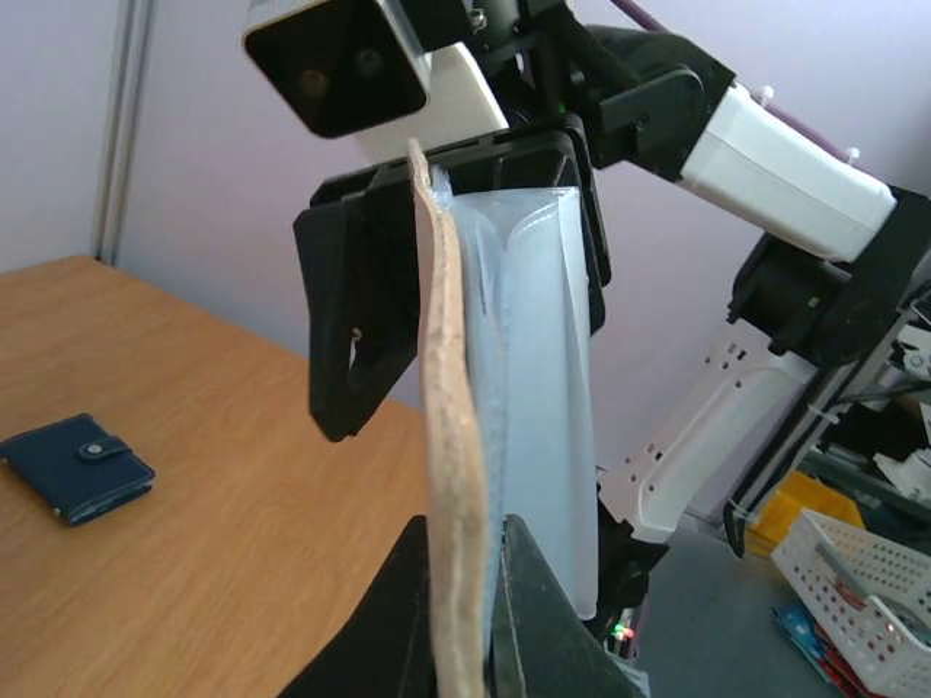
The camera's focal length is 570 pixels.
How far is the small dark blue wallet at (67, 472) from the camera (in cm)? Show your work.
True span ~ 7.7 cm
Edges: (43, 497), (108, 433)
Span in the image = sqrt((108 - 43)**2 + (497 - 433)**2) = 91 px
Depth = focal length * true span / span in the image = 570 * 7.7 / 91 = 48.2 cm
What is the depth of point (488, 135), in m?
0.189
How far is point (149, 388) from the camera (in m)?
0.629
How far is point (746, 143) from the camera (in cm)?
29.6
